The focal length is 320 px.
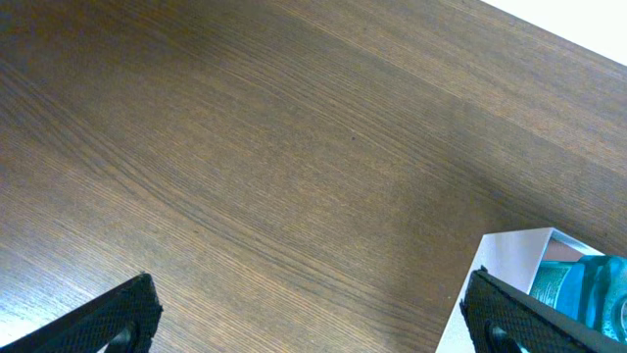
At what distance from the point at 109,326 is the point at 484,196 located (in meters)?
0.360

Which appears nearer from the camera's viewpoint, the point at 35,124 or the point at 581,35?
the point at 35,124

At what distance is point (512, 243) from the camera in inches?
11.00

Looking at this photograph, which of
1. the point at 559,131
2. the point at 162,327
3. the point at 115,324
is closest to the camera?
the point at 115,324

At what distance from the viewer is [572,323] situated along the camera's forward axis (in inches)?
2.51

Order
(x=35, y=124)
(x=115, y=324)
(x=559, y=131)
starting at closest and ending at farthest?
(x=115, y=324) < (x=35, y=124) < (x=559, y=131)

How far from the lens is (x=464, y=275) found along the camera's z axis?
0.325 m

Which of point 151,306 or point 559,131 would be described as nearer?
point 151,306

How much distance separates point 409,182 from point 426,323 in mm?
142

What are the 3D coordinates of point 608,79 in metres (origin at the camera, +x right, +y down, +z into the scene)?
(0.366, -0.122, 0.392)

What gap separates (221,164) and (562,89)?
1.366 feet

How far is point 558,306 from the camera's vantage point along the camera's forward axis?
0.229 meters

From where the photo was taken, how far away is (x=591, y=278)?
0.734 feet

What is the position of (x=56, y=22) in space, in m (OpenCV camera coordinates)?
(-0.304, -0.183, 0.370)

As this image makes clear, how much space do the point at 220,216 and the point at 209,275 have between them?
0.058 meters

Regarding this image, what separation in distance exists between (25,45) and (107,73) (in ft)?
0.328

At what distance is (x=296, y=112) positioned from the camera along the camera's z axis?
359 mm

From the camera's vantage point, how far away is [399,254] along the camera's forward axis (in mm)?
326

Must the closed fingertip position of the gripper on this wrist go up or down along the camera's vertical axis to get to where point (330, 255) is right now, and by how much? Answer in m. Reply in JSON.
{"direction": "down", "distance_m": 0.045}

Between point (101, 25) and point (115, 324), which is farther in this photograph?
point (101, 25)

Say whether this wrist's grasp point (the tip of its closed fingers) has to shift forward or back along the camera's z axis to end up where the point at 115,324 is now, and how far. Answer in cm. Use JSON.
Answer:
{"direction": "back", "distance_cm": 2.0}

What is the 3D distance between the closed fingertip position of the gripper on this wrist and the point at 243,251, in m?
0.237

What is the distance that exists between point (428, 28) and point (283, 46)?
0.603 feet

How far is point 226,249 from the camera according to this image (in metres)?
0.318

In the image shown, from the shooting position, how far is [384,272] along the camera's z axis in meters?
0.321

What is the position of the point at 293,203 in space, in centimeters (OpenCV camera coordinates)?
(-2.3, 2.7, 33.3)

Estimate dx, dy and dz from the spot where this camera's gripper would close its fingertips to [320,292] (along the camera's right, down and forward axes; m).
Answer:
(0.007, 0.079, 0.217)
